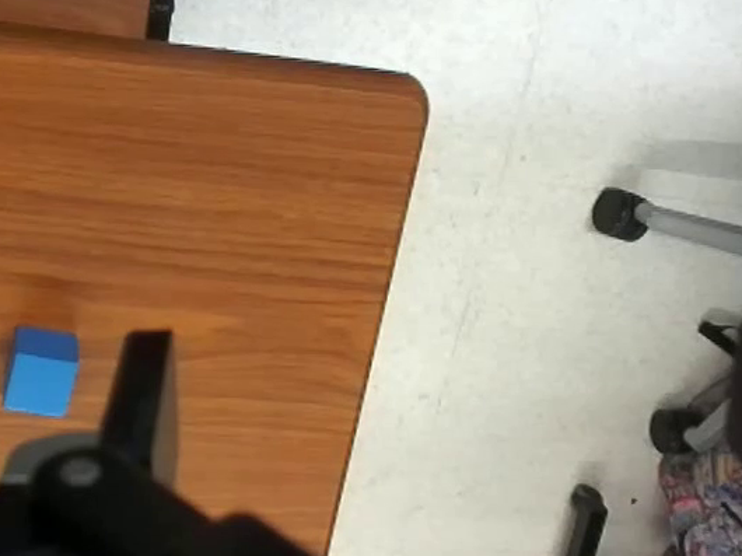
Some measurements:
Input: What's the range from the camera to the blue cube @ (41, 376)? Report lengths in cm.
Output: The blue cube @ (41, 376) sits about 46.1 cm away.
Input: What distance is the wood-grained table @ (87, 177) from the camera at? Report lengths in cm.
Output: Looks like 46.1 cm.
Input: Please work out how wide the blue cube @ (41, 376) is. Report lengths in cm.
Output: 3.0 cm or so.
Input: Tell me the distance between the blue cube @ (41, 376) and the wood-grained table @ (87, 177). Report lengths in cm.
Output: approx 9.2 cm
